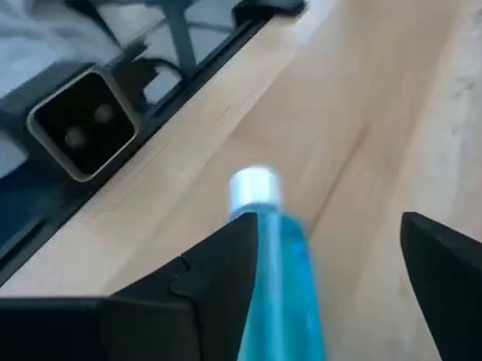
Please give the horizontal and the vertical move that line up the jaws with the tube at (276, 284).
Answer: left 0.017 m, then down 0.025 m
